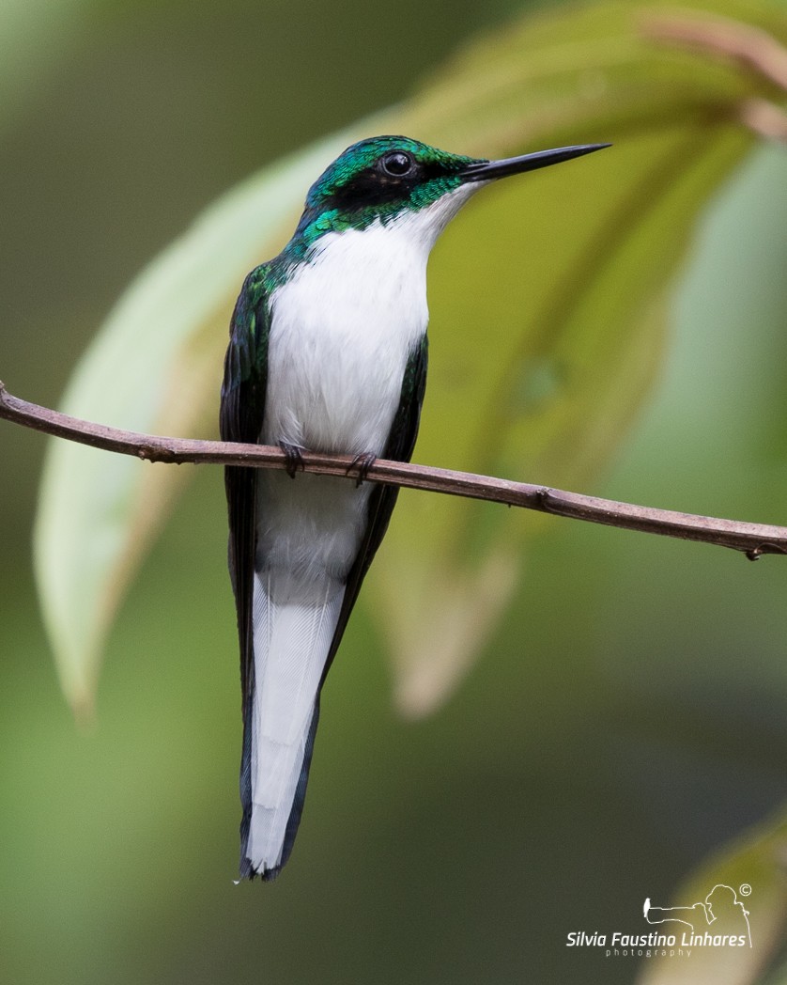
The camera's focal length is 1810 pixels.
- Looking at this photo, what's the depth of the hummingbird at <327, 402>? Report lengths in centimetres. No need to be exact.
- 21 centimetres, roughly.
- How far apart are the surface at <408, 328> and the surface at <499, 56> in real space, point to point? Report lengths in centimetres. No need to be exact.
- 3 centimetres
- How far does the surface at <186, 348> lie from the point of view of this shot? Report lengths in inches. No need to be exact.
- Looks like 8 inches.
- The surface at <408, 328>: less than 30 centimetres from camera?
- yes
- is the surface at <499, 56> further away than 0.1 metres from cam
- yes
